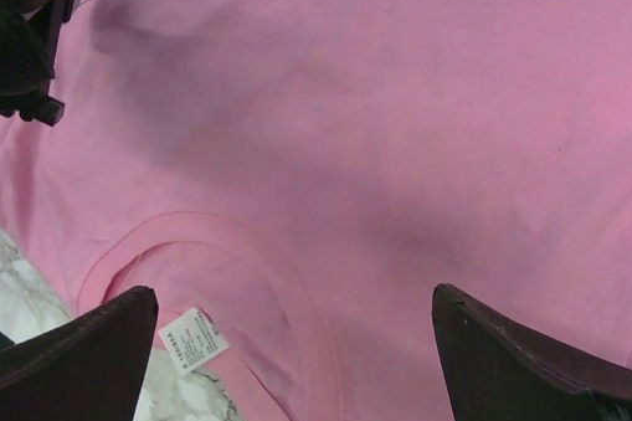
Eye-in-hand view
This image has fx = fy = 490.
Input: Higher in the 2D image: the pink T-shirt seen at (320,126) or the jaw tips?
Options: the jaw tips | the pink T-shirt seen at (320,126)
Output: the pink T-shirt seen at (320,126)
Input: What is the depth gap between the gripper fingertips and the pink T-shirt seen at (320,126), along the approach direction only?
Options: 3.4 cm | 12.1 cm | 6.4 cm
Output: 12.1 cm
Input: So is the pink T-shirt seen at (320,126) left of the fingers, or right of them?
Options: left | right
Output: right
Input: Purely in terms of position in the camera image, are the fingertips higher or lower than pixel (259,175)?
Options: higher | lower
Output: lower
